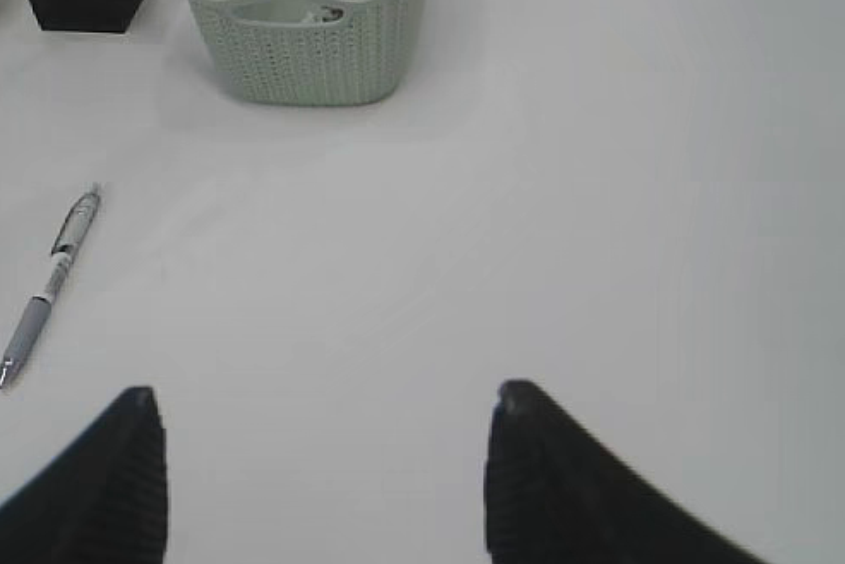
Would the silver pen located at column 76, row 225 remain out ahead of the end effector after it moves 60 centimetres forward?
A. No B. Yes
A.
What's the horizontal offset of the silver pen located at column 76, row 225 from the tool tip in this view?
A. left: 14.2 centimetres B. right: 14.2 centimetres
A.
